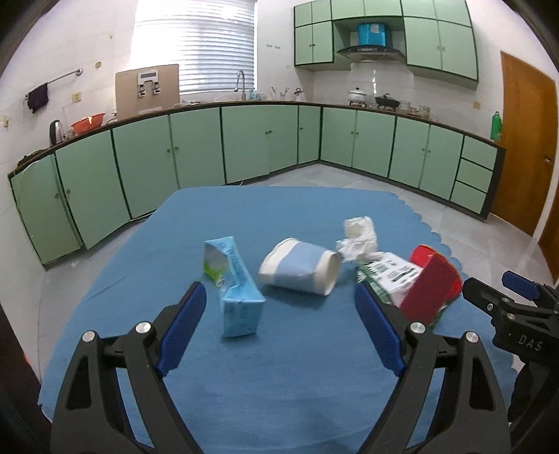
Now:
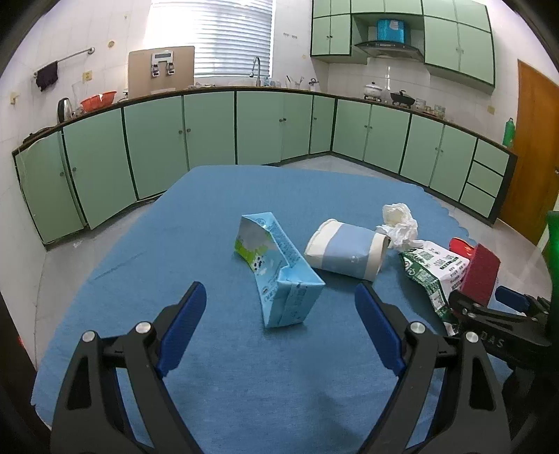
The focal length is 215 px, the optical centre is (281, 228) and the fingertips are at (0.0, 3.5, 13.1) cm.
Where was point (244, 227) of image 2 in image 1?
[208, 251]
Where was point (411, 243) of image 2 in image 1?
[368, 256]
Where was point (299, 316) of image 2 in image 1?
[249, 327]
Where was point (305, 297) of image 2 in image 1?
[249, 312]
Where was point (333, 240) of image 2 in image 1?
[285, 259]
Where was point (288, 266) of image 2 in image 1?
[237, 285]
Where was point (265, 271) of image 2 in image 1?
[225, 289]
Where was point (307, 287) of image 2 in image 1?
[248, 304]
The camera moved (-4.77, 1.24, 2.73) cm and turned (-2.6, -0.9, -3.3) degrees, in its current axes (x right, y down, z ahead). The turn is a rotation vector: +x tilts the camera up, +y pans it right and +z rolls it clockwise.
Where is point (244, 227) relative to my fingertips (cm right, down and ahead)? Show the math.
Match in image 1: (208, 251)
Lens distortion: too large to triangulate
Depth ≈ 22.7 cm
Right of the camera = (x − centre x) × depth ÷ focal length = (244 − 281) × 22.7 ÷ 215 = -3.9 cm
Down from the camera = (y − centre y) × depth ÷ focal length = (227 − 228) × 22.7 ÷ 215 = -0.1 cm
Offset = (right, down, depth) − fingertips = (-3.9, -0.1, 22.7) − (0.0, 3.5, 13.1) = (-3.9, -3.6, 9.6) cm
Is that point where the fingertips would close? no
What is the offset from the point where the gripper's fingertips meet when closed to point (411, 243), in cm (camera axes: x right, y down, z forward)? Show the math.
Match in image 1: (368, 256)
Lens distortion: too large to triangulate
Depth ≈ 22.7 cm
Right of the camera ≈ 15.8 cm
Down from the camera ≈ 1.8 cm
Offset = (right, down, depth) − fingertips = (15.8, 1.8, 22.7) − (0.0, 3.5, 13.1) = (15.8, -1.7, 9.6) cm
Is that point where the fingertips would close? no
